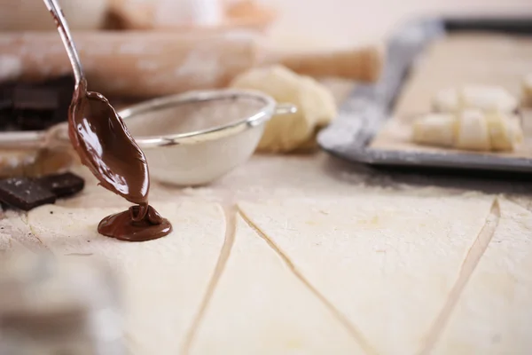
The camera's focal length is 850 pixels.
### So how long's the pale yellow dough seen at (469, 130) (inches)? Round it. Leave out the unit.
3

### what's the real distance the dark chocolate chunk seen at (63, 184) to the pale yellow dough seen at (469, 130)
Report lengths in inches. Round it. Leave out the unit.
10

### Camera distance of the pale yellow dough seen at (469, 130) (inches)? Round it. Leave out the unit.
22

